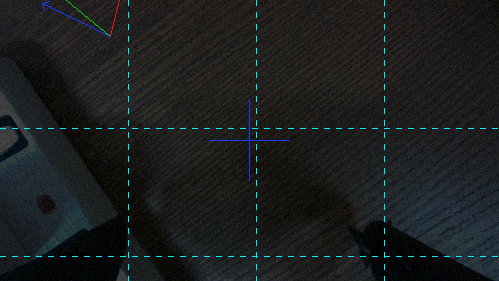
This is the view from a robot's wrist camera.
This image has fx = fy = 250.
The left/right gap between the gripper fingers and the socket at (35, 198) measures 0.080 m left.
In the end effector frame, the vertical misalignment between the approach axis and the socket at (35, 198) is 0.012 m up.
